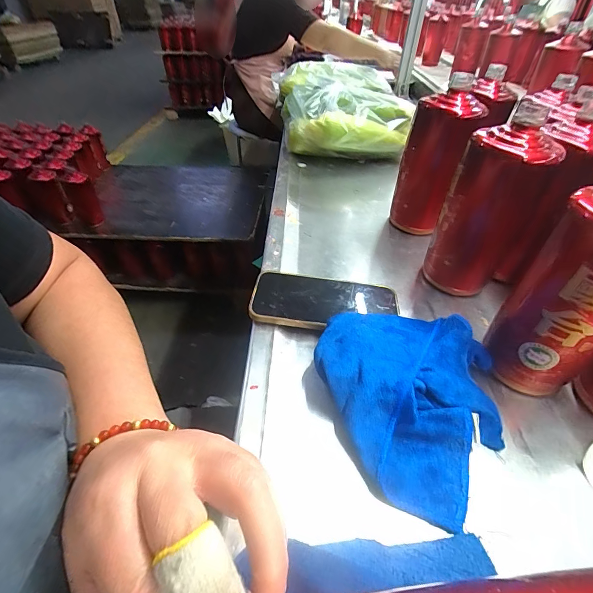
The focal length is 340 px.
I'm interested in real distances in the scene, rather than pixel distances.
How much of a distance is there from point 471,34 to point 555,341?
97.9 cm

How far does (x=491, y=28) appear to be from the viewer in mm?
827

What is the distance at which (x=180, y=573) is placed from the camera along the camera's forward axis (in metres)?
0.111

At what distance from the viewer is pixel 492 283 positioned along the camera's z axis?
0.425 metres

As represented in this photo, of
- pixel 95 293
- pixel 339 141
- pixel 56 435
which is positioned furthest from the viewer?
pixel 339 141

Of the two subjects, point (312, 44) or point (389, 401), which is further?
point (312, 44)

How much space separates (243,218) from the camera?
121.5 cm

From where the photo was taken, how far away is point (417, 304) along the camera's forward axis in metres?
0.399

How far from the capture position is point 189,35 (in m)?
2.003

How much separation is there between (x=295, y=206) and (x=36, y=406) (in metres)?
0.436

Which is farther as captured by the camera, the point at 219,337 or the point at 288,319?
the point at 219,337

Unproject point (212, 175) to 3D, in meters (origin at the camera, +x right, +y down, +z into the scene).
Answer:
(-0.341, -0.491, 1.390)

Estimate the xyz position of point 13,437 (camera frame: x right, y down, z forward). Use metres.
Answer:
(-0.141, 0.070, 0.170)

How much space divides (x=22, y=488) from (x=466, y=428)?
28.5cm

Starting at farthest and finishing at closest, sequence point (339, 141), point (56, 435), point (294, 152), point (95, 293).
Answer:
point (294, 152), point (339, 141), point (95, 293), point (56, 435)

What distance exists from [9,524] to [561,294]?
34.3 cm

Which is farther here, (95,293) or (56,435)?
(95,293)

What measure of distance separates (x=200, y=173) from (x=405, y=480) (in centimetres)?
139.5

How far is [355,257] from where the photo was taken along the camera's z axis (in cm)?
46.7

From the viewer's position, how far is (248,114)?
4.753 feet

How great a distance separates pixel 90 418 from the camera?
0.216m

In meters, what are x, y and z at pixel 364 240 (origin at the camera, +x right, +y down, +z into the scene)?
(0.100, -0.082, 0.502)

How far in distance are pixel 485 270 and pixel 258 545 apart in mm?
401
